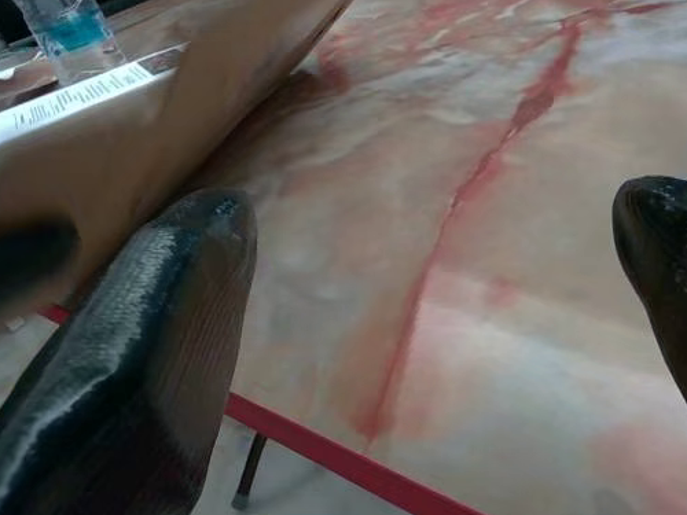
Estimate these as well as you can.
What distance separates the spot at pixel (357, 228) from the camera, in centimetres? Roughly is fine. Around 21 centimetres.
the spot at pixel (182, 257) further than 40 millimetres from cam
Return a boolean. True
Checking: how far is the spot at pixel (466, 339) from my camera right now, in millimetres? Around 155 millimetres.
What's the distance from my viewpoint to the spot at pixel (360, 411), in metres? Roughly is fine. Around 0.15 metres.
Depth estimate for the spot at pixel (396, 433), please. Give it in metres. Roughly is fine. Around 0.14 metres.
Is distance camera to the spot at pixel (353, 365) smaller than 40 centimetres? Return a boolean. True
